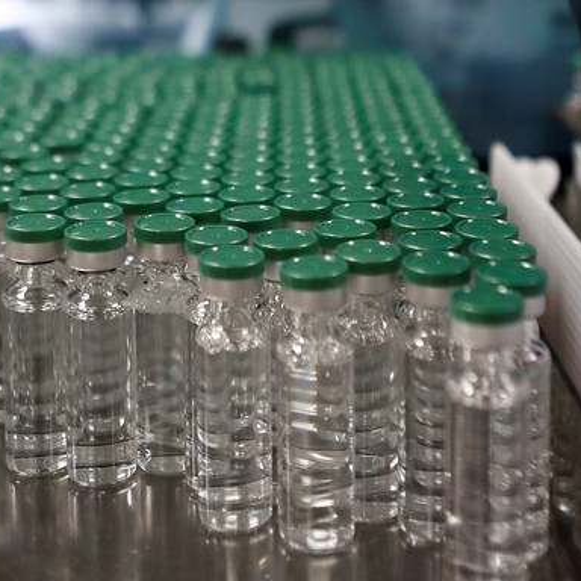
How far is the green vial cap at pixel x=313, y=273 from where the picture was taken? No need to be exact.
37 cm
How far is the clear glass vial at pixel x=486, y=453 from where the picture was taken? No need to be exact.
36 cm
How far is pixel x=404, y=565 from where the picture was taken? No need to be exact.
38 cm
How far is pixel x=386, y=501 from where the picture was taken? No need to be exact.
40 cm
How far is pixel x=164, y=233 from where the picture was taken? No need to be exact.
41 cm
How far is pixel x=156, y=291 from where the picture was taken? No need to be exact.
42 cm
